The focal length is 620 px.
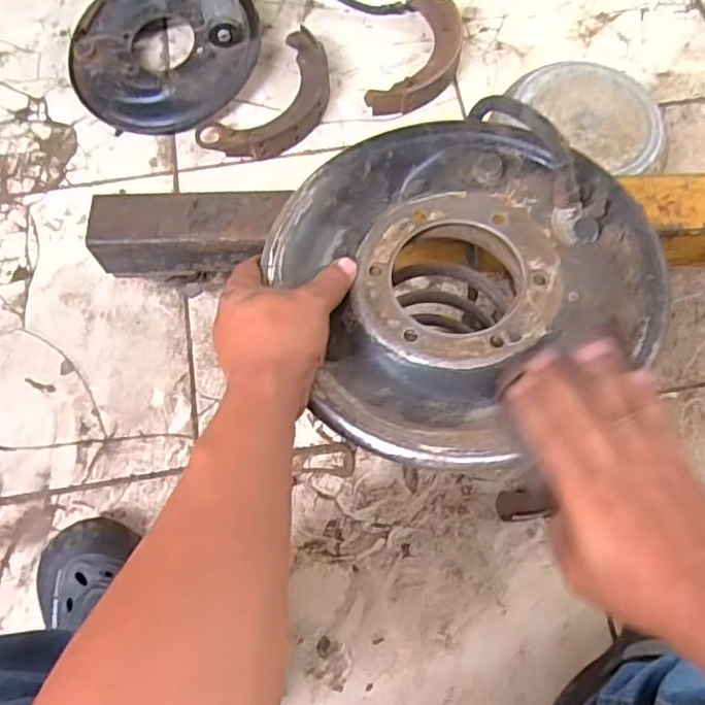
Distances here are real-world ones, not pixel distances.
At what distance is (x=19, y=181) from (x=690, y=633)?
0.874m

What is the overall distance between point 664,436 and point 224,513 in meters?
0.246

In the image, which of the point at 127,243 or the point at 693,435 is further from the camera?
the point at 693,435

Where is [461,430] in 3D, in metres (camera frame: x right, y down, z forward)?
(0.068, 0.049, 0.385)

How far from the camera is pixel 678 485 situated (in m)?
0.332

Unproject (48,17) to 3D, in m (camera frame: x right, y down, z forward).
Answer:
(-0.443, -0.490, 0.898)

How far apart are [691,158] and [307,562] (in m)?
0.719

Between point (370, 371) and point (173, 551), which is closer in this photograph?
point (173, 551)

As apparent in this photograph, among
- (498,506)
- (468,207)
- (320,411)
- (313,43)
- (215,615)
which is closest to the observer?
(215,615)

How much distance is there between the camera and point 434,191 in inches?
18.79

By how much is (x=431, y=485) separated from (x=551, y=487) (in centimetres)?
34.2

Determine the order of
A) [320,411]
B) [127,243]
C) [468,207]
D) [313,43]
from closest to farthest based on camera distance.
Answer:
[320,411] < [468,207] < [127,243] < [313,43]

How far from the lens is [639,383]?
36.3 cm

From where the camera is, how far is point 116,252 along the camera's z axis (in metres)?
0.614

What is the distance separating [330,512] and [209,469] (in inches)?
15.82

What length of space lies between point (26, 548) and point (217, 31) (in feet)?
2.198

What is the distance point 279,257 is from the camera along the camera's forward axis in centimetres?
43.8

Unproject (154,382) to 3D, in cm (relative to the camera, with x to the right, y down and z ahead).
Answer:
(-23.3, 3.6, 72.3)

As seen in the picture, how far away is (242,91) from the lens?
853 millimetres

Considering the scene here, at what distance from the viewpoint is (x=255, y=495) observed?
299 millimetres

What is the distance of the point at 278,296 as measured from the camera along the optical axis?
387 mm

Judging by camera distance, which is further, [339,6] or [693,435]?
[339,6]

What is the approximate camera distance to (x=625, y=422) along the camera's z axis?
353 mm
